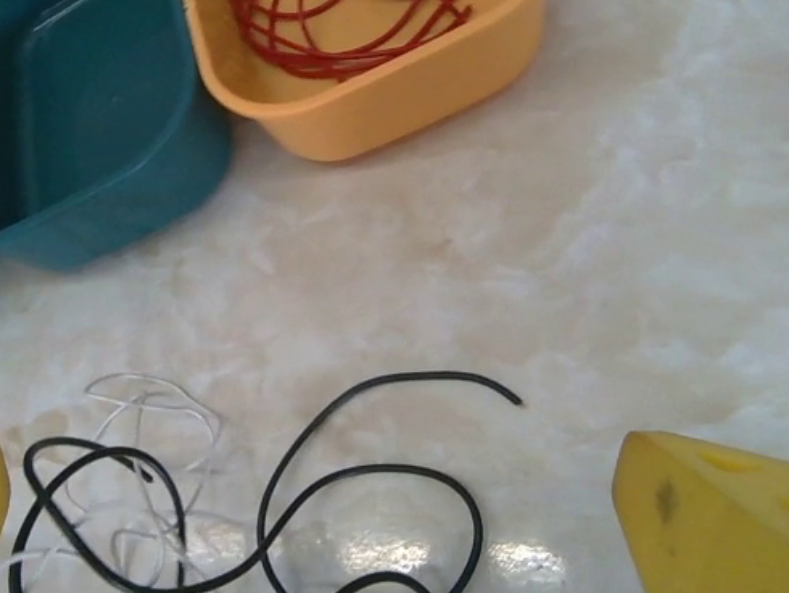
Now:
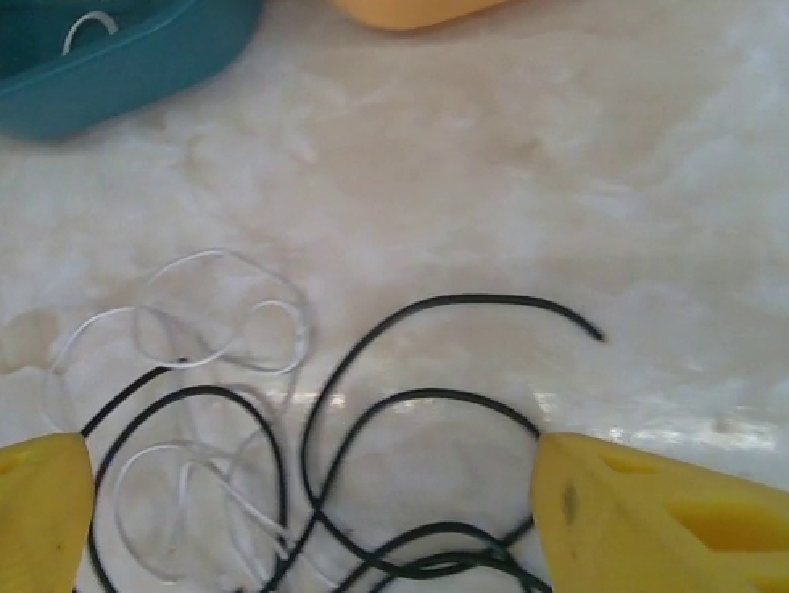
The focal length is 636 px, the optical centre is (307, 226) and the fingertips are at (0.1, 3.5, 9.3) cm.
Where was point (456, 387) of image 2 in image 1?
[387, 460]
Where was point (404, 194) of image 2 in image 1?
[343, 292]
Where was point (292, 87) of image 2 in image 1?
[255, 214]
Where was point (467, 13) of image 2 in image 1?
[388, 142]
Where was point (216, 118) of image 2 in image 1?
[197, 243]
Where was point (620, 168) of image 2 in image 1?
[518, 256]
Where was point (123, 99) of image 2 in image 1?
[123, 231]
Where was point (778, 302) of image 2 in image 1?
[661, 361]
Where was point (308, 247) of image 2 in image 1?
[265, 343]
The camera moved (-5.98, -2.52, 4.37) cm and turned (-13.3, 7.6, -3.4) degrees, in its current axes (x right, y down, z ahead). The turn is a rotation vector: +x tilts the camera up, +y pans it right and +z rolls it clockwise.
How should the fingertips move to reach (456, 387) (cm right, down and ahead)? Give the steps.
Same point in image 1: (387, 460)
Lens distortion: small
With the camera's turn undone = (387, 460) rotated by (13.3, -7.6, 3.4) degrees = (291, 303)
Shift in x = 291 - 456 = -165 px
Pixels from centre = 291 - 307 = -16 px
Depth = (focal length · move right - pixels from centre · move ahead) / shift = (636 · (-5.98) - (-16) · 4.37) / (-165) = (-3803.28 - (-69.92)) / (-165) = -3733.36 / (-165) = 22.6 cm
Right of the camera = (x - centre x) · depth / focal length = (456 - 307) · 22.6 / 636 = 5.3 cm
Down from the camera = (y - centre y) · depth / focal length = (387 - 226) · 22.6 / 636 = 5.7 cm
From the fingertips = (right, down, depth) - fingertips = (5.3, 5.7, 22.6) - (0.1, 3.5, 9.3) = (5.2, 2.2, 13.3) cm
Would closing now pinch that exact spot? no
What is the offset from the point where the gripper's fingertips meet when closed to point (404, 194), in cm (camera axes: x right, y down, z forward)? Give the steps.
Same point in image 1: (343, 292)
Lens distortion: small
With the camera's turn undone = (343, 292) rotated by (13.3, -7.6, 3.4) degrees = (259, 143)
Shift in x = 259 - 404 = -145 px
Pixels from centre = 259 - 307 = -48 px
Depth = (focal length · move right - pixels from centre · move ahead) / shift = (636 · (-5.98) - (-48) · 4.37) / (-145) = (-3803.28 - (-209.76)) / (-145) = -3593.52 / (-145) = 24.8 cm
Right of the camera = (x - centre x) · depth / focal length = (404 - 307) · 24.8 / 636 = 3.8 cm
Down from the camera = (y - centre y) · depth / focal length = (194 - 226) · 24.8 / 636 = -1.2 cm
From the fingertips = (right, down, depth) - fingertips = (3.8, -1.2, 24.8) - (0.1, 3.5, 9.3) = (3.7, -4.7, 15.5) cm
Would closing now pinch that exact spot? no
